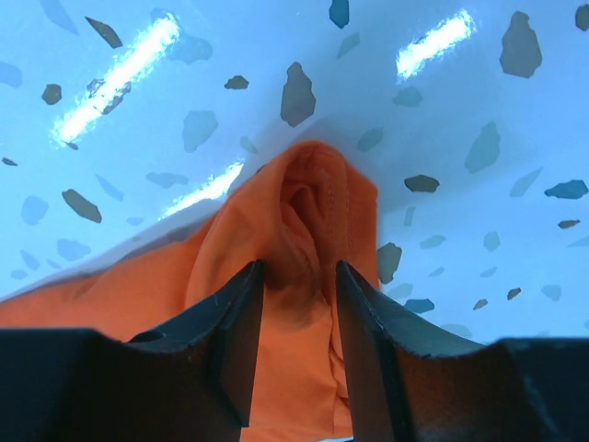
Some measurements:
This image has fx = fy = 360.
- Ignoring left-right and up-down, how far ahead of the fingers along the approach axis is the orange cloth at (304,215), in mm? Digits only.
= 18
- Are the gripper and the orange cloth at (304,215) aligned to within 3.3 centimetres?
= yes
